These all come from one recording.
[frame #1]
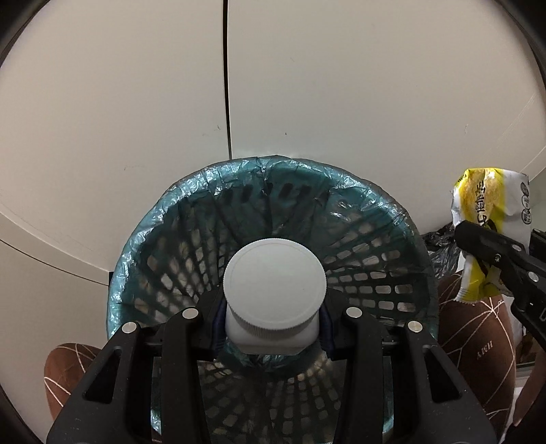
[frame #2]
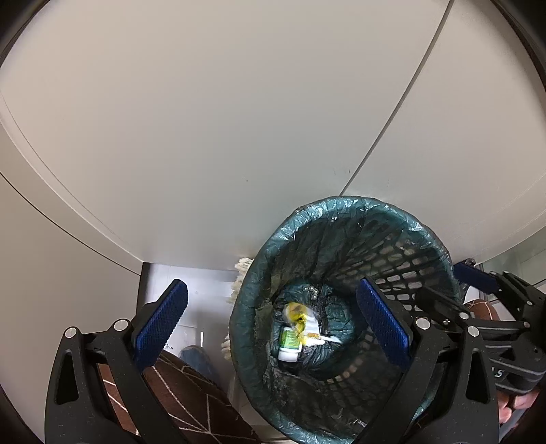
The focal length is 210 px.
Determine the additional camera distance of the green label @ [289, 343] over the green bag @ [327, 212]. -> 124 millimetres
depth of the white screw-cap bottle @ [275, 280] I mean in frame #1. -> 70 millimetres
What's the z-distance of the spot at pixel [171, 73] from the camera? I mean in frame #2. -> 96 millimetres
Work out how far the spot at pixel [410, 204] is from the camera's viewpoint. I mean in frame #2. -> 227 millimetres
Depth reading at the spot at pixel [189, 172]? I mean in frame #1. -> 186 millimetres
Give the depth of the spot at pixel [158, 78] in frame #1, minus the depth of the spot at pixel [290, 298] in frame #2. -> -303 millimetres
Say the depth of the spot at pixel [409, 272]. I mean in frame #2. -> 254 millimetres
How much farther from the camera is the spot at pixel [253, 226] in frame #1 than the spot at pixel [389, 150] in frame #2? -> 94 millimetres
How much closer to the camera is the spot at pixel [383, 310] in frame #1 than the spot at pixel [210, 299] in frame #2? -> 378 millimetres
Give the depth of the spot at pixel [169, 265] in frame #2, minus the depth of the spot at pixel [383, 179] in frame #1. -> 343 millimetres
